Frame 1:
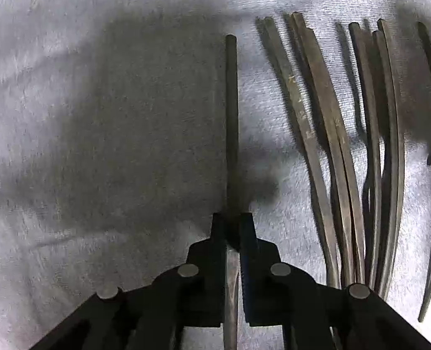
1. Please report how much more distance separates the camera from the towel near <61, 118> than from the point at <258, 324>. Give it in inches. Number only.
2.3
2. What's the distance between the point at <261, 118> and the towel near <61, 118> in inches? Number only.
4.6
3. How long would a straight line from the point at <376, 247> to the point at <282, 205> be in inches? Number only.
2.7
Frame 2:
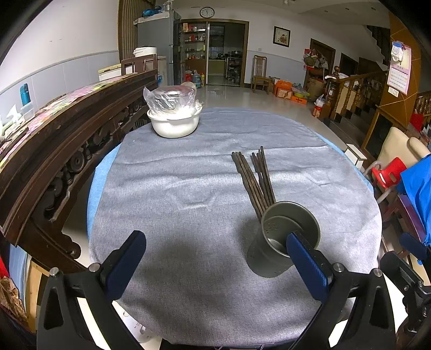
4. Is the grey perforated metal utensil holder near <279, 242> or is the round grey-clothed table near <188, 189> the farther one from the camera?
round grey-clothed table
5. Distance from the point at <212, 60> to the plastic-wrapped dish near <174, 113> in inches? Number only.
194.3
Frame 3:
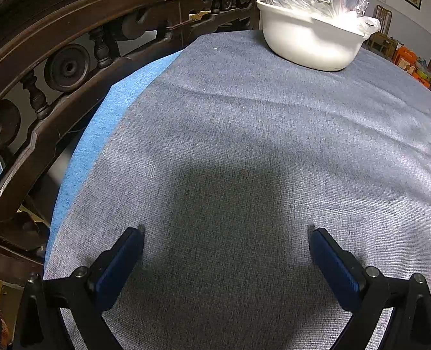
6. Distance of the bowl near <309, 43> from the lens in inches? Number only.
7.5
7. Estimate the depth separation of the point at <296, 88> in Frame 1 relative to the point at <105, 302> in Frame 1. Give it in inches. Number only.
2.5
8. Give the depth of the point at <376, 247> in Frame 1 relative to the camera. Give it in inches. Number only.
5.1
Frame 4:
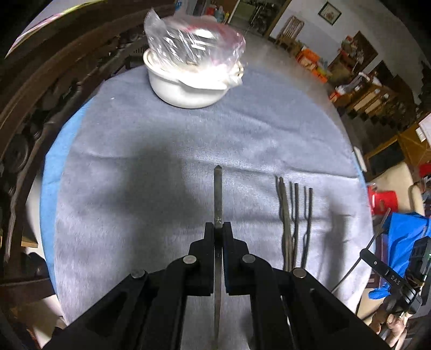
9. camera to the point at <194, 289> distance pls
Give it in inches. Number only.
2.6
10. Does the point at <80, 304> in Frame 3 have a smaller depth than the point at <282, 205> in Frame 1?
yes
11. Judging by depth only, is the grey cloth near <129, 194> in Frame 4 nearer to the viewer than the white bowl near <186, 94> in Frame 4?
yes
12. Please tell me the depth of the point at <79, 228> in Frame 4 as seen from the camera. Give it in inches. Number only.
6.3
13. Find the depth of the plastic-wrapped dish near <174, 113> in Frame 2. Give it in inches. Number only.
17.2
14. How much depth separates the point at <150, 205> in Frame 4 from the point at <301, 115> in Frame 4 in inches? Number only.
8.0
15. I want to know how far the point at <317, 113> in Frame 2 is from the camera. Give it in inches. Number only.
105.2
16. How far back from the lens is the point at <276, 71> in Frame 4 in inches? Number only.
74.4
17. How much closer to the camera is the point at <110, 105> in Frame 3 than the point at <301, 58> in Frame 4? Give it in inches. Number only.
91.8
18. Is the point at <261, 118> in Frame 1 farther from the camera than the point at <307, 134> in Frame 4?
no
